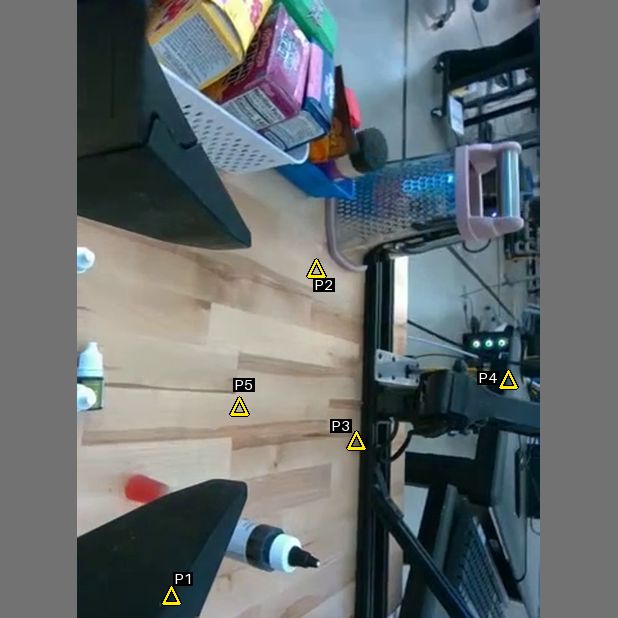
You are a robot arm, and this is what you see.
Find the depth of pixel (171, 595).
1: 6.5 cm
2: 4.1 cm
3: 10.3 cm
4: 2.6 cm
1
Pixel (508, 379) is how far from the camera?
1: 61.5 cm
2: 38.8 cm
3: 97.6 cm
3
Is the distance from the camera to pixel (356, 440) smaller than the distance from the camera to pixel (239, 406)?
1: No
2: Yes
1
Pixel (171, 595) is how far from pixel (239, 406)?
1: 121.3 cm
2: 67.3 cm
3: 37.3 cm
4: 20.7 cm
3
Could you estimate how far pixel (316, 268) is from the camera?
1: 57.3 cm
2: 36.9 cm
1
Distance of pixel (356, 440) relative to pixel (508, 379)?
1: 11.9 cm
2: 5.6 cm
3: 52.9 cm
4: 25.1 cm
3
